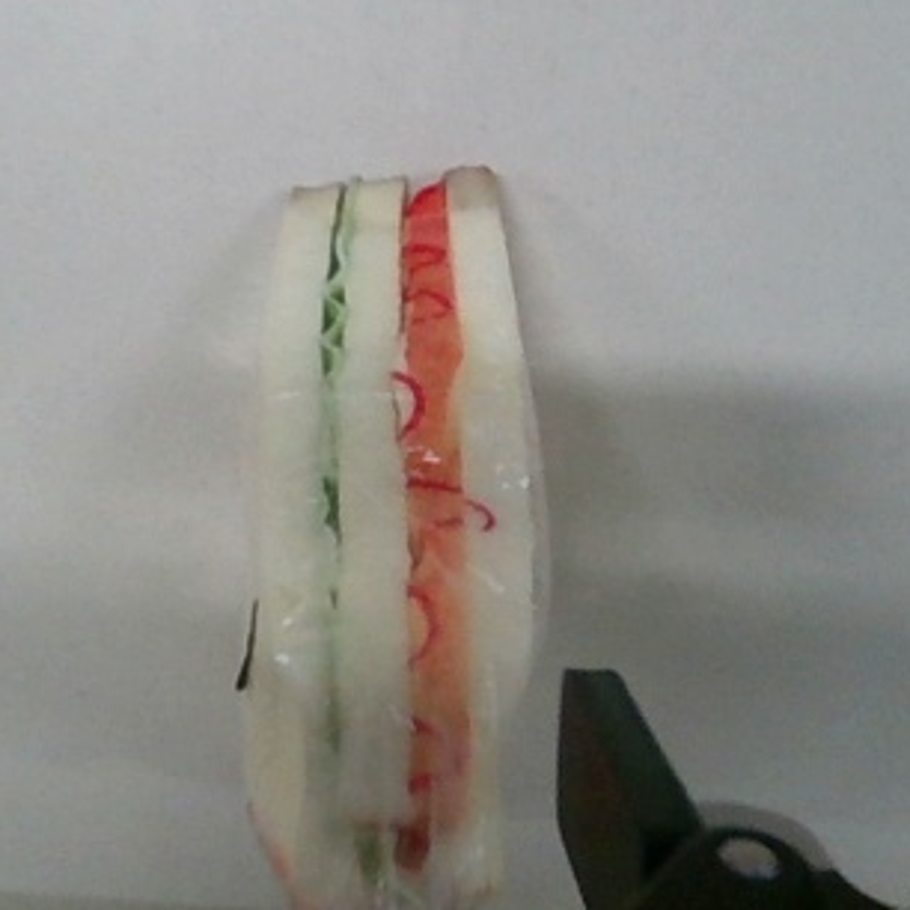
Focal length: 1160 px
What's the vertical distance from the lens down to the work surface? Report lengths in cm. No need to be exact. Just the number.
27
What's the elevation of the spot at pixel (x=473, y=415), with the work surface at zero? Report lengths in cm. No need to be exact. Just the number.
7
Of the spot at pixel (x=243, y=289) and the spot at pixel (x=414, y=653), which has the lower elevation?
spot at pixel (x=243, y=289)
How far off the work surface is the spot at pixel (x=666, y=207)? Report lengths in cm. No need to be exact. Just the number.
0
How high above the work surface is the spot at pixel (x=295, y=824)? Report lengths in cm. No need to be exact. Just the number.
9
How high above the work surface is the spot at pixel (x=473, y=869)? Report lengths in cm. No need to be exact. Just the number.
9
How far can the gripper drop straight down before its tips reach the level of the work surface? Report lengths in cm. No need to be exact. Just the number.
11
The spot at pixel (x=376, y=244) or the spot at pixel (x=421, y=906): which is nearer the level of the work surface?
spot at pixel (x=376, y=244)
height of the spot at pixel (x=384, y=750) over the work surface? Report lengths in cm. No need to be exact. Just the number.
9
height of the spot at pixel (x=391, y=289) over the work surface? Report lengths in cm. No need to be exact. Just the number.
5
